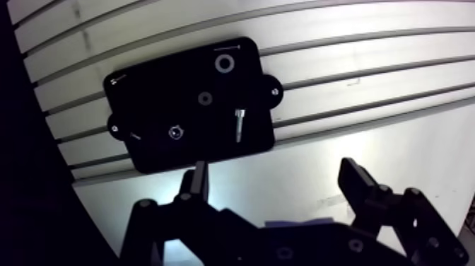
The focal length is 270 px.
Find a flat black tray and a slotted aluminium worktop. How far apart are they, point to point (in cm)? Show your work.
Flat black tray: at (163, 85), depth ≈ 33.4 cm
Slotted aluminium worktop: at (368, 78), depth ≈ 33.3 cm
Gap across the image ≈ 27.6 cm
Depth gap = 33.4 - 33.3 = 0.1 cm
Total distance = sqrt(gap across the image^2 + depth gap^2) = sqrt(27.6^2 + 0.1^2) = 27.6 cm
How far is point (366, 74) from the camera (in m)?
0.333
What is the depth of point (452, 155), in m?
0.373
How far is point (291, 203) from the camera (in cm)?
40.8
